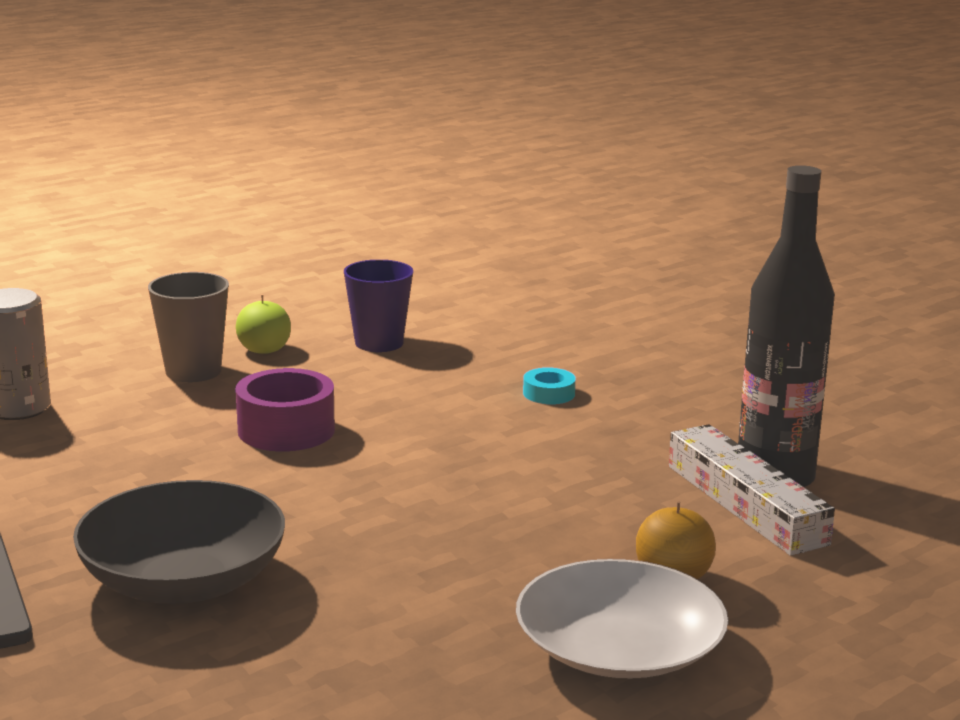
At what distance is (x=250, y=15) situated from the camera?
371.8cm

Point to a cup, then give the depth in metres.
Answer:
(378,302), 1.782 metres

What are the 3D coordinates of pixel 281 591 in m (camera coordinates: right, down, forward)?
(-0.164, 0.192, 1.326)

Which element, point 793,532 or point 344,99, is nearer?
point 793,532

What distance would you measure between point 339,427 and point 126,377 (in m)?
0.27

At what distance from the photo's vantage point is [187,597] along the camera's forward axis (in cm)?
126.6

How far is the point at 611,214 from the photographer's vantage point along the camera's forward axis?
7.601ft

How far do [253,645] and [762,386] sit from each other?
53.4 cm

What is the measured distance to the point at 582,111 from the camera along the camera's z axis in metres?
2.90

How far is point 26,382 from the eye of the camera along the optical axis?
1.62 m

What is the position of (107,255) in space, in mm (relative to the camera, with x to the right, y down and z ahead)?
(-491, -138, 2113)

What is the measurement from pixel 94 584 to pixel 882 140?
1818 mm

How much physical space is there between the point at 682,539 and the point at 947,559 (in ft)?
0.84

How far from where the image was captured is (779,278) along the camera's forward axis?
144.7cm

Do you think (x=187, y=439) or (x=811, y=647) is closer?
(x=811, y=647)

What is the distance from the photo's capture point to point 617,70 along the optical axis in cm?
322.4

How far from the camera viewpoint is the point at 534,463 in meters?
1.56

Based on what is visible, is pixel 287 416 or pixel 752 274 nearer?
pixel 287 416
